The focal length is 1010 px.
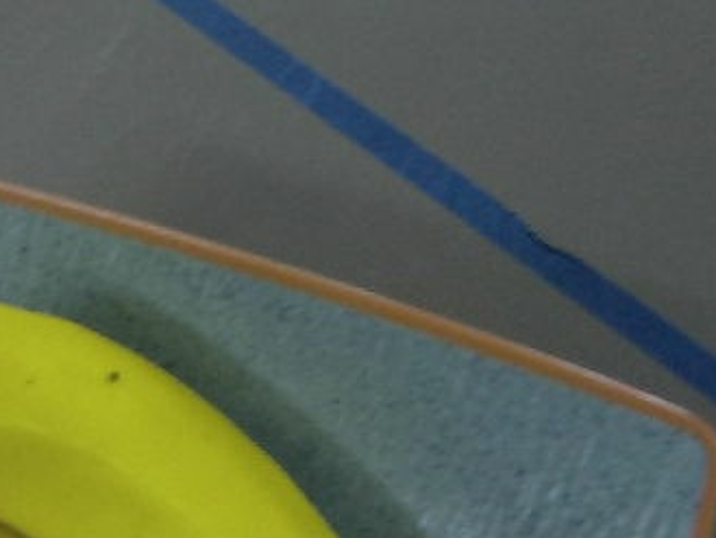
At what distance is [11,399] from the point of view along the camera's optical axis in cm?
19.0

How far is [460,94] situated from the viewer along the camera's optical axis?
286mm

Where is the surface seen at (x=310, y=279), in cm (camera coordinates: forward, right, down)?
(22.1, -1.1, 0.2)

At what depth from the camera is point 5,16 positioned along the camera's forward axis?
29.0 centimetres

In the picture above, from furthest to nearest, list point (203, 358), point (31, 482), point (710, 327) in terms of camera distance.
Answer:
point (710, 327) > point (203, 358) > point (31, 482)

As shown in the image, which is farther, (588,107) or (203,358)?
(588,107)

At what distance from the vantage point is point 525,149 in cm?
28.4

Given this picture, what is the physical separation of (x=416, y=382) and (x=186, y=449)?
0.053 metres

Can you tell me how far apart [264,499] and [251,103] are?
0.424 ft

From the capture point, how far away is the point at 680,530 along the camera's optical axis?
21.1cm

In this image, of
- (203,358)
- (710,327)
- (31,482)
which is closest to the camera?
(31,482)

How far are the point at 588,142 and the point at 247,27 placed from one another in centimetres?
10.2

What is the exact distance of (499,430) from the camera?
21.8cm

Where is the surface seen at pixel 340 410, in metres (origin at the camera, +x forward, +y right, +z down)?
(0.223, -0.004, 0.031)

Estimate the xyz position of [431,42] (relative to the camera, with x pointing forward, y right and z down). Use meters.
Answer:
(0.288, 0.021, -0.065)

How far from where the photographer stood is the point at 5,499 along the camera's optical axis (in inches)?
7.64

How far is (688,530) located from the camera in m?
0.211

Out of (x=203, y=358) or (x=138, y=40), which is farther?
(x=138, y=40)

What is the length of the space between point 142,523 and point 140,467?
0.034ft

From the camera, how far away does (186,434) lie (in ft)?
0.645

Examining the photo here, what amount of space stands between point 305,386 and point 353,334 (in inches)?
0.63

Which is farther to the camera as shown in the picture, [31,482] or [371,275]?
[371,275]
